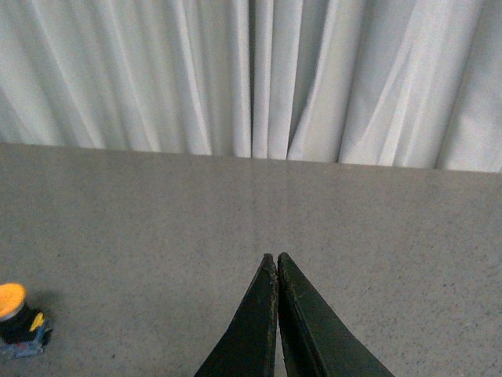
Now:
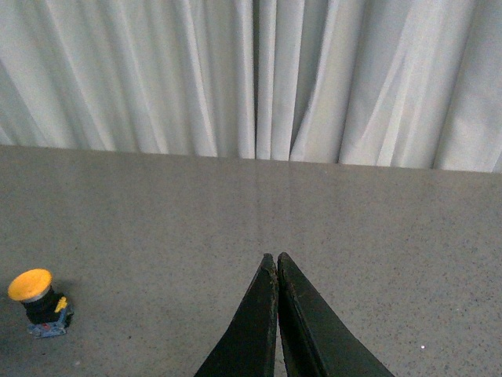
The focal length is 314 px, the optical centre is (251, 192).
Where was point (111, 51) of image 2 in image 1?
[99, 43]
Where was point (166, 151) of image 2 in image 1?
[158, 149]
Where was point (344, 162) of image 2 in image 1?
[344, 161]
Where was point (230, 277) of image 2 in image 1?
[223, 288]
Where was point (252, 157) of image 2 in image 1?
[248, 156]
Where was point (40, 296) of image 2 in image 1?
[12, 314]
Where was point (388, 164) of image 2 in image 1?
[390, 164]
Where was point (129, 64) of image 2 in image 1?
[117, 57]
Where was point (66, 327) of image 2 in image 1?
[43, 346]
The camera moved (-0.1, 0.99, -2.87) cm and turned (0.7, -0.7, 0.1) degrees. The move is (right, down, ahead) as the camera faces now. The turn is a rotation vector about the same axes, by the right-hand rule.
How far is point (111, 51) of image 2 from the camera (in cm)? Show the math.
In image 1: (99, 43)
Lens distortion: small
Without the rotation = (99, 43) rotated by (-0.7, 0.7, -0.1) degrees = (104, 49)
Parallax in x = 104 − 111 = -7 px, too small to triangulate
Estimated depth ≈ 62.7 cm
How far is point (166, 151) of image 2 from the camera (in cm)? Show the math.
In image 1: (158, 149)
Lens distortion: small
Without the rotation = (158, 149) rotated by (-0.7, 0.7, -0.1) degrees = (162, 153)
Parallax in x = 162 − 166 = -4 px, too small to triangulate
Estimated depth ≈ 74.0 cm
